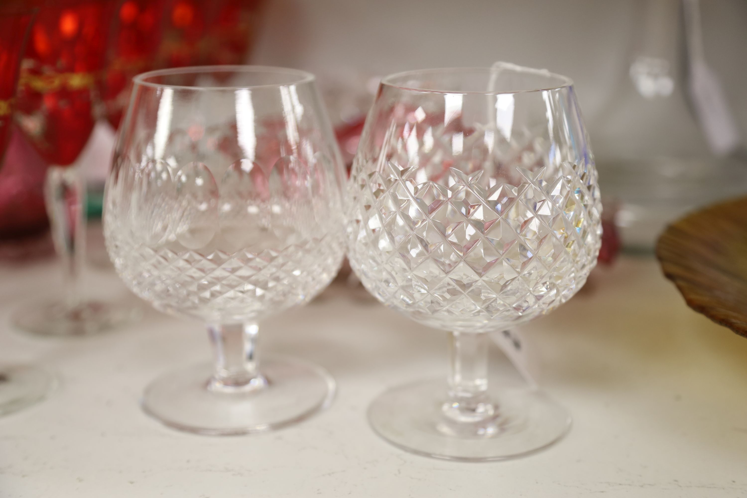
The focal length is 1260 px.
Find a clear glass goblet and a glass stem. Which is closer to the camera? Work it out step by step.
Clear glass goblet: at (472, 239), depth ~ 40.2 cm
Glass stem: at (68, 224), depth ~ 55.9 cm
Compare the depths: 40.2 < 55.9
Closer to the camera: clear glass goblet
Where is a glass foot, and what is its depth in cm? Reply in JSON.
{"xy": [467, 440], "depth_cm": 43.0}
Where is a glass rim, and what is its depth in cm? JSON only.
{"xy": [473, 69], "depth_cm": 44.2}
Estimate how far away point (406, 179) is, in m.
0.41
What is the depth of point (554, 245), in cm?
40.5
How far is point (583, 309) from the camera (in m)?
0.54
